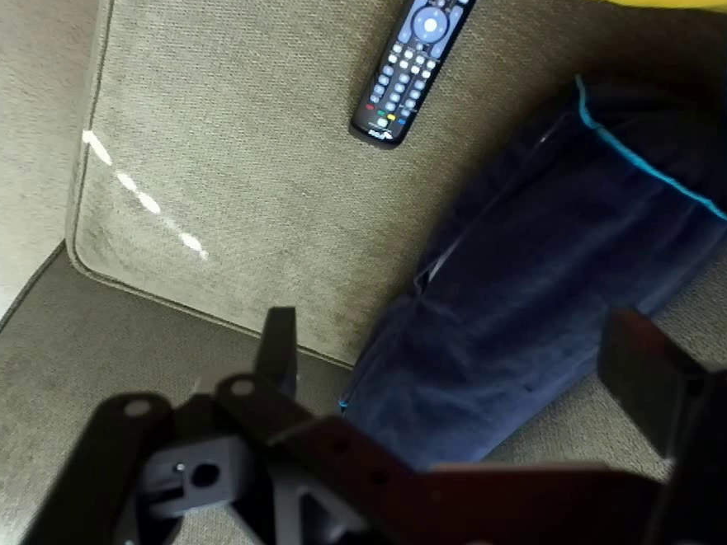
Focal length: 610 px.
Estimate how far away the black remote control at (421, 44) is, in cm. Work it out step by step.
Actual size ~ 4.5 cm
Opposite edges: (395, 30), (446, 57)
Size in the image = sqrt((446 - 395)**2 + (57 - 30)**2) = 58 px
Distance = focal length * actual size / size in the image = 610 * 4.5 / 58 = 47.3 cm
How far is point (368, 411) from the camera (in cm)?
57.0
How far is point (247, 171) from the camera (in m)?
0.578
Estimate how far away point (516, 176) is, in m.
0.466
